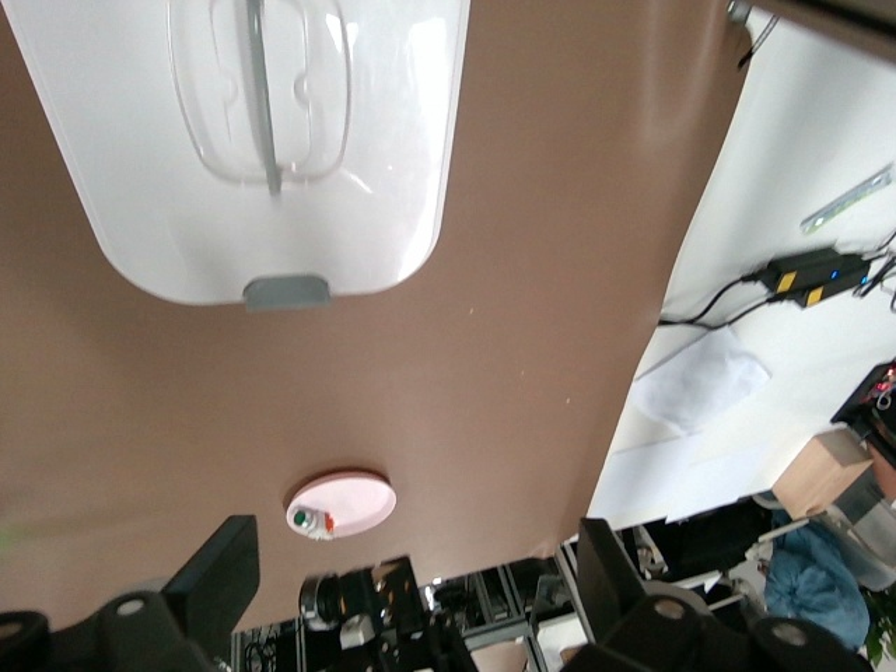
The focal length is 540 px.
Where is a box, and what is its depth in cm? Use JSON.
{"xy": [832, 461], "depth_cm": 124.6}
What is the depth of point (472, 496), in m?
1.026
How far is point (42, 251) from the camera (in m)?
0.499
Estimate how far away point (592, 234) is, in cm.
65.4
